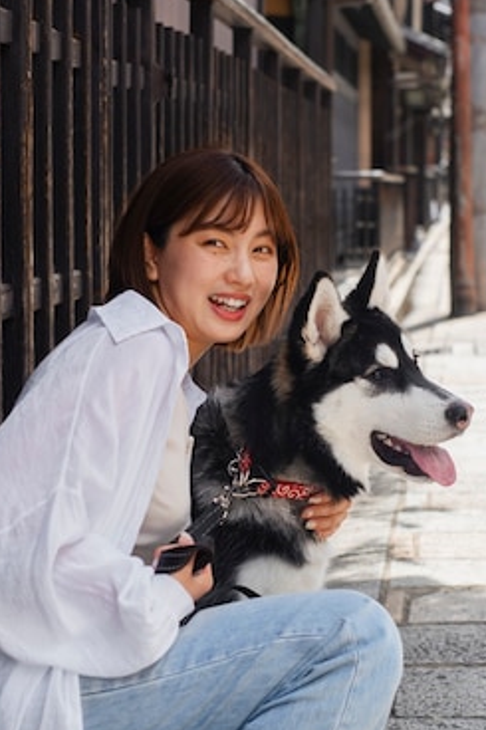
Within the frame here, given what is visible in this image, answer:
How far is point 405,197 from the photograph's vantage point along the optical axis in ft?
106

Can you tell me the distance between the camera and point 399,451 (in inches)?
184

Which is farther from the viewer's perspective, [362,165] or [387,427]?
[362,165]

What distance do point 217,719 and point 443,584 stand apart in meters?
3.61

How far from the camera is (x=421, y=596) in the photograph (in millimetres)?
6576

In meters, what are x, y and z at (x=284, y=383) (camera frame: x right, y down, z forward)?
(0.10, 0.05, 4.66)

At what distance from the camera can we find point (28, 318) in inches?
168

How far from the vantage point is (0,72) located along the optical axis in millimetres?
4102

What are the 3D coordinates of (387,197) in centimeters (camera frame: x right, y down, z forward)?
(211, -244, 2753)

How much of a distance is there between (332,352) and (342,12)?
20.2 m

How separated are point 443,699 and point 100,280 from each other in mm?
1518

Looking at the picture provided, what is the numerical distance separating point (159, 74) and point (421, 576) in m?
2.04

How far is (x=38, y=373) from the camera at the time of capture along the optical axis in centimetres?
323

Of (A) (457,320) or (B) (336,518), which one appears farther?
(A) (457,320)

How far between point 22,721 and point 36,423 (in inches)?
19.3

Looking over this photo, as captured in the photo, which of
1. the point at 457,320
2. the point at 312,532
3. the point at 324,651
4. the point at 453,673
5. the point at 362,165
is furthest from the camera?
the point at 362,165

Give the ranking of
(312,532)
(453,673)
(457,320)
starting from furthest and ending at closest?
(457,320) > (453,673) > (312,532)

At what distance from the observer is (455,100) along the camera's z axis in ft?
60.4

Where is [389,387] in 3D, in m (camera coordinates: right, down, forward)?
(0.36, 0.06, 4.58)

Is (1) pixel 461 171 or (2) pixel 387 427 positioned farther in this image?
(1) pixel 461 171

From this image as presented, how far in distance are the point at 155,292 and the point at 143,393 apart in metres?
0.46

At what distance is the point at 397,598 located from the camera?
6.53 m

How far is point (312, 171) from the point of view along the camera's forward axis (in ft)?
40.1
